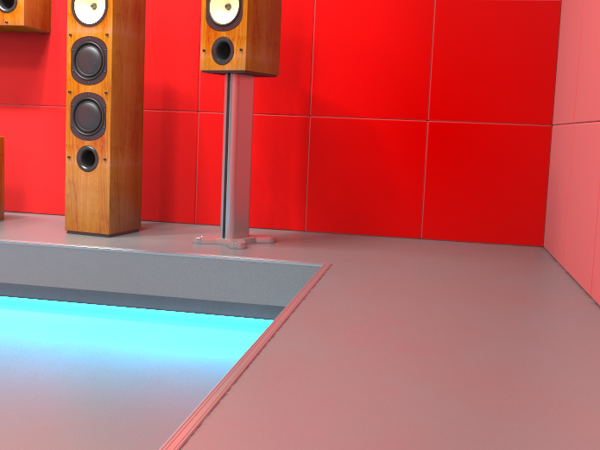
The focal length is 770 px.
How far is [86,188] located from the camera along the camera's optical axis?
2.93 meters

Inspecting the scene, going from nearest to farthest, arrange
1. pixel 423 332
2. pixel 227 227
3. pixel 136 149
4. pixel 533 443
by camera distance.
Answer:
pixel 533 443
pixel 423 332
pixel 227 227
pixel 136 149

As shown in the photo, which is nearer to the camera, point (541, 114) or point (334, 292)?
point (334, 292)

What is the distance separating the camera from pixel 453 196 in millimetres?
3211

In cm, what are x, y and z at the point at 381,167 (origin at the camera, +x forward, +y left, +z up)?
(325, -34, 24)

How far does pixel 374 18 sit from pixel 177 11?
2.83 ft

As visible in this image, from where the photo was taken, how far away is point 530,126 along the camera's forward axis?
10.2 feet

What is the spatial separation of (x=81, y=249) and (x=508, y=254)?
1.59m

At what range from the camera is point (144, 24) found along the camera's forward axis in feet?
9.92

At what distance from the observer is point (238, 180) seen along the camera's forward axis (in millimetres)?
2873

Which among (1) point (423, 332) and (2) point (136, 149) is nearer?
(1) point (423, 332)

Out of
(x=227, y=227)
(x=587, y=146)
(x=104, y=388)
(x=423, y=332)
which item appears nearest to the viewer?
(x=423, y=332)

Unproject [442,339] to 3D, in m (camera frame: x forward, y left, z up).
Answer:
(1.68, -0.31, -0.25)

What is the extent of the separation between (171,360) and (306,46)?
1575 mm

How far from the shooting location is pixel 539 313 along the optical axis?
197 centimetres

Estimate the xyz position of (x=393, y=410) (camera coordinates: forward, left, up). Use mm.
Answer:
(1236, -149, -297)

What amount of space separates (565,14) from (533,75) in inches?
10.6

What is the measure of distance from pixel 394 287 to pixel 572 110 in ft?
3.22

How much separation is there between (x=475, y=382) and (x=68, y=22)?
218 centimetres

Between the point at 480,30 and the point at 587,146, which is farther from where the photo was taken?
the point at 480,30

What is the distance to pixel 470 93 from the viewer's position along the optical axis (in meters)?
3.15

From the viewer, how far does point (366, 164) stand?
10.7 feet

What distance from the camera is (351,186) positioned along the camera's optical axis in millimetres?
3281
